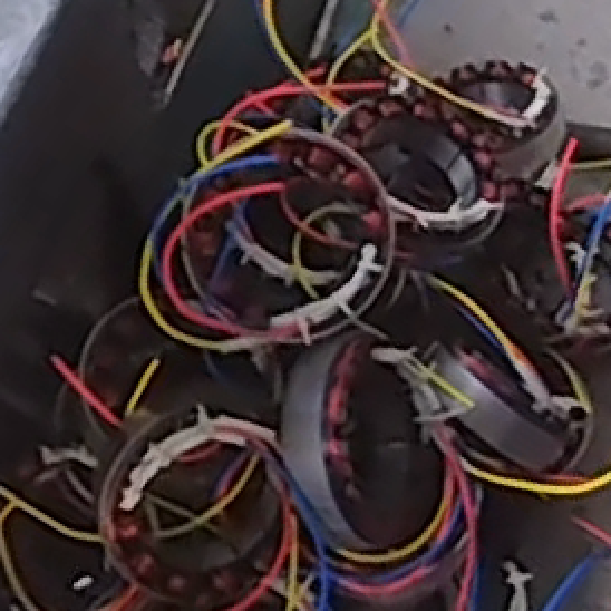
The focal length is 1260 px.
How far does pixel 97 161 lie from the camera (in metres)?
0.81

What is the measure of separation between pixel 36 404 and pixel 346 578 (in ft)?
0.90

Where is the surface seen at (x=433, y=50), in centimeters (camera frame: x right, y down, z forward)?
(10.8, -21.5, 104.8)

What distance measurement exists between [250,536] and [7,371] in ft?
0.82

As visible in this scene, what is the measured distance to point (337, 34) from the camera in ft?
3.47

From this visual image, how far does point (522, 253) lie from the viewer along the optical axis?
92.6 cm

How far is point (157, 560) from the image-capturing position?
70.8cm

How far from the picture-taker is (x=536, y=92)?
917mm

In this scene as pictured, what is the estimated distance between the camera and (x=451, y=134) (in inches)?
31.68

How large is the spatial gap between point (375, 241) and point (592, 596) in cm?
33.0

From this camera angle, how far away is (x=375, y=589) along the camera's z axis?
0.73m

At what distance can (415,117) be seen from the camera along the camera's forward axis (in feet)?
2.62

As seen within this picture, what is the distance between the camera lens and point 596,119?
3.321 ft

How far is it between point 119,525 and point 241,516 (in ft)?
0.26

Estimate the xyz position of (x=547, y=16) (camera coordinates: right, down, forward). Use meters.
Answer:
(0.206, -0.246, 1.052)

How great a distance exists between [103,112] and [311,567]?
0.30 m

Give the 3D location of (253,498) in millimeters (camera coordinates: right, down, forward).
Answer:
(-29, 108, 735)
